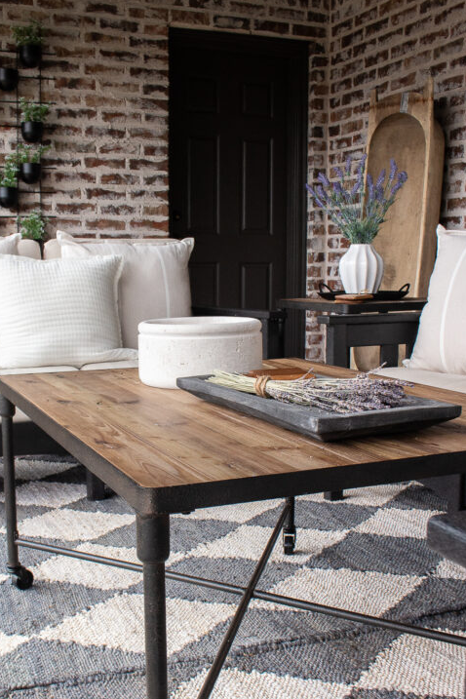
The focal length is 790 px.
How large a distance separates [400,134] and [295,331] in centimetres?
156

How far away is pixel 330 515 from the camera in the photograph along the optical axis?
2.47 metres

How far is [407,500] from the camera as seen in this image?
262 centimetres

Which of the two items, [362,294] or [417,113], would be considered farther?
[417,113]

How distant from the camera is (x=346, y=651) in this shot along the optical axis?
61.9 inches

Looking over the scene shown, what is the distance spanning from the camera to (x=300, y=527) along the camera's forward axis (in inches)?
92.2

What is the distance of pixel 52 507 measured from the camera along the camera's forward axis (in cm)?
252

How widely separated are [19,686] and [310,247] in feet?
14.9

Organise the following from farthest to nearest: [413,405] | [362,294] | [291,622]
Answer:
[362,294] > [291,622] > [413,405]

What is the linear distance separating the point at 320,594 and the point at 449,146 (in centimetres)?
326

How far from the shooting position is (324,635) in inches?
64.4

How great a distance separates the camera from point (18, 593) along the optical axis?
1.84 m

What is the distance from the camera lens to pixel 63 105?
487cm

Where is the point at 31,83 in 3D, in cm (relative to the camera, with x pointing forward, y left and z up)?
(480, 122, 161)

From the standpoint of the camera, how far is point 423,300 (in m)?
3.19

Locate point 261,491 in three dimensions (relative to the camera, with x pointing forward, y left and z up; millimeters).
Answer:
(966, -35, -176)

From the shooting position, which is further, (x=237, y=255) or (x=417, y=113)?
(x=237, y=255)

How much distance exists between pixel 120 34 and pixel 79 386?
389 cm

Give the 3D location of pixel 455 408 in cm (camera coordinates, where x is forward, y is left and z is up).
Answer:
(122, -34, -9)

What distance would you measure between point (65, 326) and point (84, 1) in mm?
2938

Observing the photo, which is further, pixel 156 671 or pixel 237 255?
pixel 237 255

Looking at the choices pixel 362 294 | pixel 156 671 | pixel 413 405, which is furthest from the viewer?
pixel 362 294

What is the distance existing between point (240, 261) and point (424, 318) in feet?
9.64
